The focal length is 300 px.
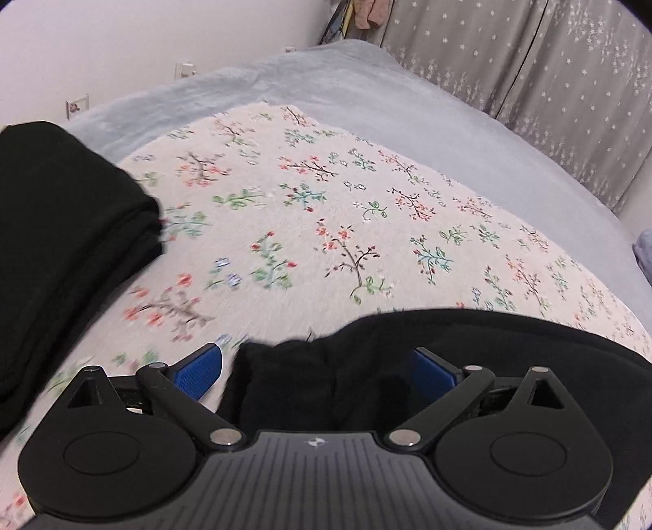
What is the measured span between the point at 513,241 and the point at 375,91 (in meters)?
0.468

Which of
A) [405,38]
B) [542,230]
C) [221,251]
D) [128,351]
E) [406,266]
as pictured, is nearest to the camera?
[128,351]

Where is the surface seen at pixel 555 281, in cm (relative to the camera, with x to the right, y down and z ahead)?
(29.3, 0.3, 28.8)

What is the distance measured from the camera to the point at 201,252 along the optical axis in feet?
0.663

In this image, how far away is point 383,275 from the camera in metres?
0.227

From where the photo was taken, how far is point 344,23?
1.450 meters

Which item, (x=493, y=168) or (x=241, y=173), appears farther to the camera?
(x=493, y=168)

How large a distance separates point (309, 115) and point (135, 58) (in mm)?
910

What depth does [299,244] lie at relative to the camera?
0.225m

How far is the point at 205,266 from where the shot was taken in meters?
0.196

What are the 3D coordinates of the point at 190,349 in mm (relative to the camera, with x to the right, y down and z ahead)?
(-72, 40, 162)

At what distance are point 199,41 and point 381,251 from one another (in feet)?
4.300

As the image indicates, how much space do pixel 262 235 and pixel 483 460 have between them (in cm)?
20.3

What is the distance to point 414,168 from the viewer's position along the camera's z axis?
35.5cm

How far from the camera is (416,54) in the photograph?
149.1 centimetres

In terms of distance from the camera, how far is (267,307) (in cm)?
19.0

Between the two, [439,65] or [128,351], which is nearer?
[128,351]

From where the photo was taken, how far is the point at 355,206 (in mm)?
268

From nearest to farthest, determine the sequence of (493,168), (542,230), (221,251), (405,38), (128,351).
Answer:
1. (128,351)
2. (221,251)
3. (542,230)
4. (493,168)
5. (405,38)

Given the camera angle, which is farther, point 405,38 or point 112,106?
point 405,38

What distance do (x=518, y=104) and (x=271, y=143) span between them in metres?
1.962

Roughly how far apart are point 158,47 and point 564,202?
139.9cm

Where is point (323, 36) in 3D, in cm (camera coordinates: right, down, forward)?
(5.1, -163.2, 157.5)
